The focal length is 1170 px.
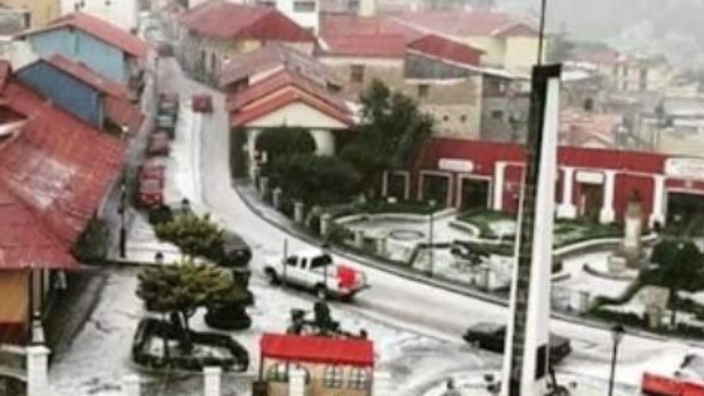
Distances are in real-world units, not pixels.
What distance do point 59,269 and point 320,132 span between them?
21.2 m

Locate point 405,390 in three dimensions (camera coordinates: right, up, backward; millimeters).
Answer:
(1139, -4143, -25710)

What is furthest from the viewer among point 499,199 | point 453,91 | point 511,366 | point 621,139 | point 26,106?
point 621,139

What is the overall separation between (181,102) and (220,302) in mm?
35433

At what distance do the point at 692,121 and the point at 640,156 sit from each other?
3726 centimetres

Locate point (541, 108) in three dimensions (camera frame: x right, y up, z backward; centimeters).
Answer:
(373, 178, -2353)

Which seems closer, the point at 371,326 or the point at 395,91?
the point at 371,326

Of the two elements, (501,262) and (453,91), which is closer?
(501,262)

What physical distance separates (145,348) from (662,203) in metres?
25.3

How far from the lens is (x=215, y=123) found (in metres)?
54.5

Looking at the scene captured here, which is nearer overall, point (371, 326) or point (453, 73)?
point (371, 326)

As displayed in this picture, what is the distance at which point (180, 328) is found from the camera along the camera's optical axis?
1044 inches

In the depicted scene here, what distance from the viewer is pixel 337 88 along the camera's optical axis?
5613cm

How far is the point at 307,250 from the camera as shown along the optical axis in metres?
35.4

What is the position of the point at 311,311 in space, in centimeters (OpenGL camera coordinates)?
(-106, -295, -3076)

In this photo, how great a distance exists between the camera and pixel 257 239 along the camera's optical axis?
37.9 metres

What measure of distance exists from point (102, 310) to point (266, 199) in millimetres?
14680

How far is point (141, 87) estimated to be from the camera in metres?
56.7

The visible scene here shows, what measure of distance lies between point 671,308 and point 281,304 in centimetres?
1060

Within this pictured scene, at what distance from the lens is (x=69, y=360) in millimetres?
25479

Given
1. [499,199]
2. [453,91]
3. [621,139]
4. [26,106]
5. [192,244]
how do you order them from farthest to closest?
[621,139] → [453,91] → [499,199] → [26,106] → [192,244]

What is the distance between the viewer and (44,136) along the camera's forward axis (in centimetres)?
3412

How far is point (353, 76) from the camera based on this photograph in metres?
59.4
